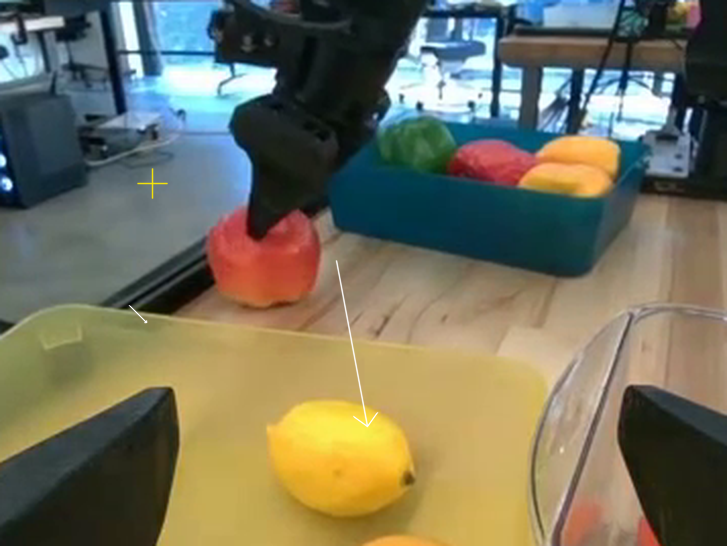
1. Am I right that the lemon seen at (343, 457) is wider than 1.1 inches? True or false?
true
